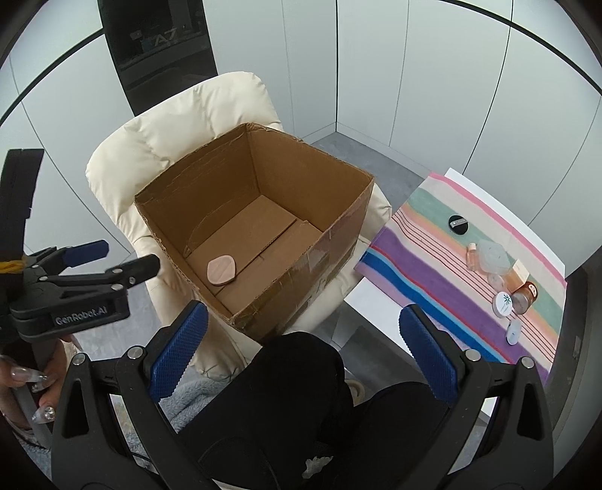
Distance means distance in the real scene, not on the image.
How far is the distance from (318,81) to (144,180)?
3.673 ft

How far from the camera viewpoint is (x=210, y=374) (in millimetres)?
293

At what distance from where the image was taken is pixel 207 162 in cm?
42.3

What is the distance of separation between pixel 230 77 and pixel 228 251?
44.4 cm

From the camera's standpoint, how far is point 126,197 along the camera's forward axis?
397mm

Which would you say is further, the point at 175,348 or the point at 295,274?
the point at 295,274

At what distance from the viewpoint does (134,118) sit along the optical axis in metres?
0.389

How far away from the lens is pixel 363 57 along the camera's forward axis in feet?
3.092

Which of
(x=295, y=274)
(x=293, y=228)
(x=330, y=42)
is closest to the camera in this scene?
(x=295, y=274)

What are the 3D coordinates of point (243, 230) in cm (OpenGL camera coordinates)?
(-13.7, 1.7, -53.4)

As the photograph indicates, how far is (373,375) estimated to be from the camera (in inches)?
27.08

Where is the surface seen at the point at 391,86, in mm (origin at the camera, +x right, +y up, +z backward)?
(466, 793, -959)

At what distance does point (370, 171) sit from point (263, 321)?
3.809ft

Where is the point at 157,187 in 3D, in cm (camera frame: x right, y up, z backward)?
(-26.0, 9.2, -35.2)

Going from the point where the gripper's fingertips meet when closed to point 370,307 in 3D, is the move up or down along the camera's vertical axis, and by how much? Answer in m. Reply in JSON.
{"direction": "down", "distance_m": 0.085}

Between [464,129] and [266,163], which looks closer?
[266,163]

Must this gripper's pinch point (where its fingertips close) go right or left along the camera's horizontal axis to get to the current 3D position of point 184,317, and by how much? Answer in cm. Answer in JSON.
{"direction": "left", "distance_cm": 5.4}

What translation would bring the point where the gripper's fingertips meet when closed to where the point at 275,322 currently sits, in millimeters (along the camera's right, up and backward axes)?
(-39, -85, -191)

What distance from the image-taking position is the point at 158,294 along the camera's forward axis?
333 millimetres

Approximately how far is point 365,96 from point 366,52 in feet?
0.907

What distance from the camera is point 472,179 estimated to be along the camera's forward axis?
92.9cm

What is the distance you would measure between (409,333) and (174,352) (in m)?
0.105

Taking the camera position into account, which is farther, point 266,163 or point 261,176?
point 261,176

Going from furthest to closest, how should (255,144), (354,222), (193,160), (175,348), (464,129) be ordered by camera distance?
(464,129), (255,144), (193,160), (354,222), (175,348)

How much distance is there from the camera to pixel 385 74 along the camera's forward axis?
932 mm

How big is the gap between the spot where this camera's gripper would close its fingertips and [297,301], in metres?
0.216

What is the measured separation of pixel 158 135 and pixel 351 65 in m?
1.138
